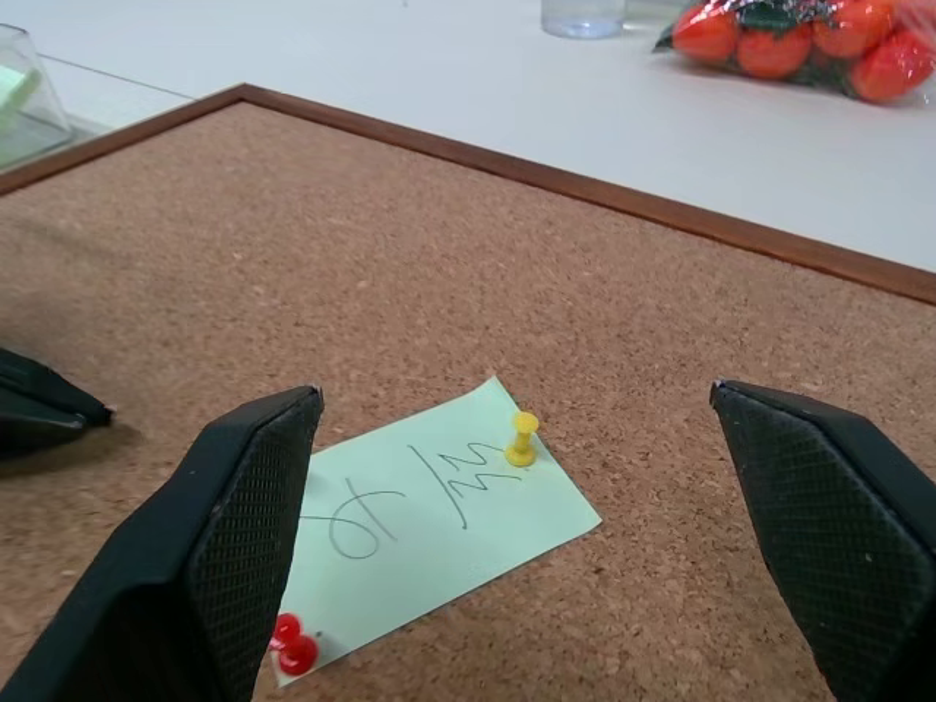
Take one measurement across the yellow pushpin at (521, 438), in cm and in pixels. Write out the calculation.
Real size ≈ 1.4 cm
Edge pixels: (518, 467), (525, 412)
Apparent size = √((525 − 518)² + (467 − 412)²) = 55 px
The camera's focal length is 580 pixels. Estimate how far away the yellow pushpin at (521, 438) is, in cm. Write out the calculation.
Distance from the camera = focal length × real size ÷ apparent size = 580 × 1.4 ÷ 55 = 14.8 cm
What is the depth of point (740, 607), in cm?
11.8
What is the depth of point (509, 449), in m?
0.146
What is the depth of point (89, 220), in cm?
23.8
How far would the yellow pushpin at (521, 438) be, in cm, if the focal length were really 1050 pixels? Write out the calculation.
Distance from the camera = focal length × real size ÷ apparent size = 1050 × 1.4 ÷ 55 = 26.7 cm
